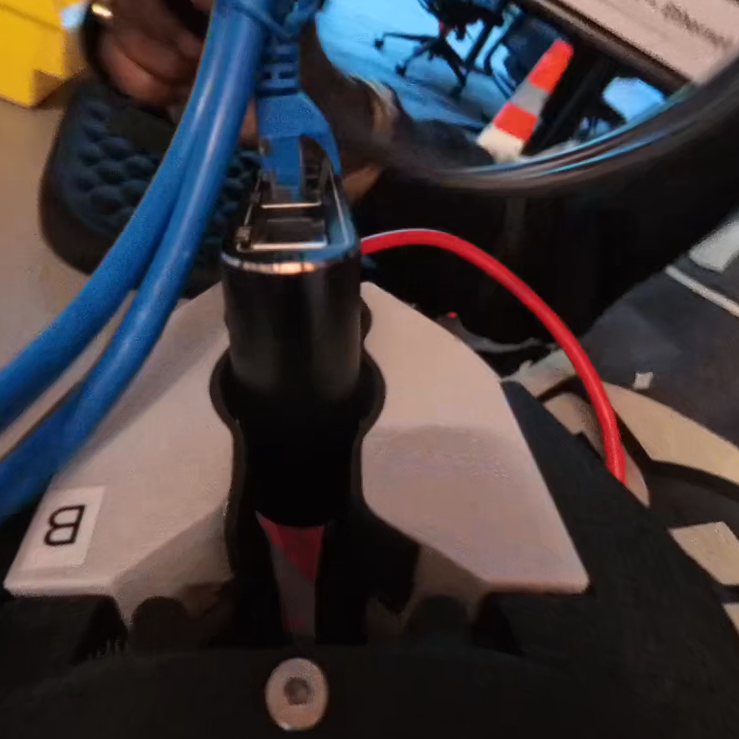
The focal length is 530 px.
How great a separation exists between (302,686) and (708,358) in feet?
0.63

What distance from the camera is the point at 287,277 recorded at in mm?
75

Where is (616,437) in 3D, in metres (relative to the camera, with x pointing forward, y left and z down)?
(0.208, -0.086, 0.023)

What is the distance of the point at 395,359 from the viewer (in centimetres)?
10.0

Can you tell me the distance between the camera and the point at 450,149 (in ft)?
0.96

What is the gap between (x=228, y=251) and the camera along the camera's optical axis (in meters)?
0.08

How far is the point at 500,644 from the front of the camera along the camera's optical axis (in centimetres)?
6.6

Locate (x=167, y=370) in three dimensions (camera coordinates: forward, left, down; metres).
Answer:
(0.092, 0.037, 0.000)

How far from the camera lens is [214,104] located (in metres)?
0.07

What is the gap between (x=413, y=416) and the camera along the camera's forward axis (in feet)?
0.29

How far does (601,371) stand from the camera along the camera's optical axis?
23.2 cm

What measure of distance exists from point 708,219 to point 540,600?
0.860 ft

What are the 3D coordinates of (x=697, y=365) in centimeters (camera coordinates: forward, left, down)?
(20.1, -11.1, -0.3)

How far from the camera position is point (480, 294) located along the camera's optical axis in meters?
0.32
